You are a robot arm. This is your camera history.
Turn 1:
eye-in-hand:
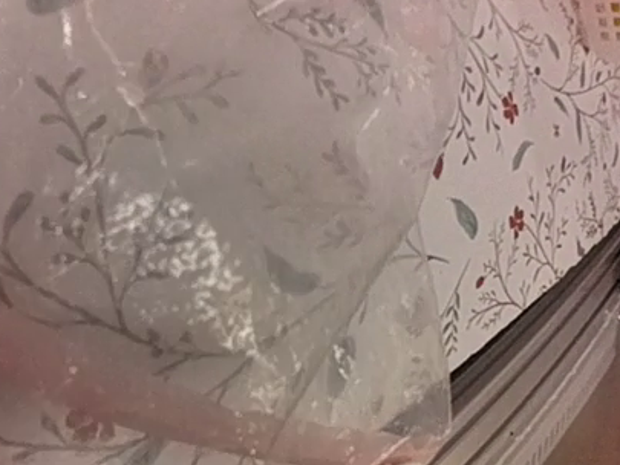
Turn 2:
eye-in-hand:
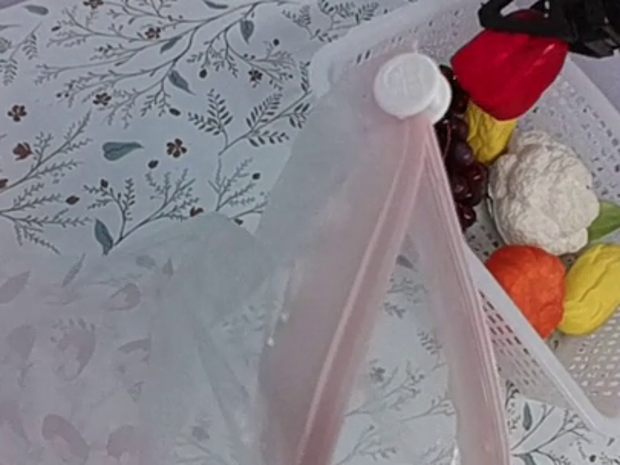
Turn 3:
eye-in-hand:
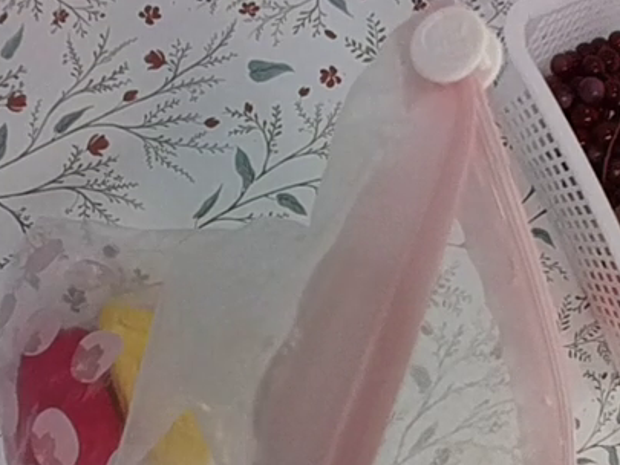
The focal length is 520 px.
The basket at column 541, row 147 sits 31.4 centimeters from the camera.
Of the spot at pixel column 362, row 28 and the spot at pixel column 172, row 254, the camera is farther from the spot at pixel column 362, row 28.
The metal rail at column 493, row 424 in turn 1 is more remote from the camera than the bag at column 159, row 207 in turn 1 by 15.0 centimeters.
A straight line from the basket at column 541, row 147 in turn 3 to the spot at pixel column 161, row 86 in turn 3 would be 26.0 centimeters long.
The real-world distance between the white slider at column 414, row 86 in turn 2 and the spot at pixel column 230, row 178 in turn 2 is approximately 31.0 centimeters.
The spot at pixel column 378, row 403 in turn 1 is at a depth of 20.9 centimeters.
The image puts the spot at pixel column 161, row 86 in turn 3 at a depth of 34.9 centimeters.
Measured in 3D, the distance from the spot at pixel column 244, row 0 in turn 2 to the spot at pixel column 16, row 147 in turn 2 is 27.0 centimeters.
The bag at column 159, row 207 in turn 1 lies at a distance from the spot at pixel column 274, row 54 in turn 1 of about 6.1 centimeters.
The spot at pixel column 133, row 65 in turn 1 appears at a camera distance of 12.8 centimeters.
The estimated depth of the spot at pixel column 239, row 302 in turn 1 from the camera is 15.8 centimeters.
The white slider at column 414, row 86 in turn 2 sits 11.3 centimeters from the camera.
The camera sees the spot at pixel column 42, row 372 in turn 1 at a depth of 11.7 centimeters.
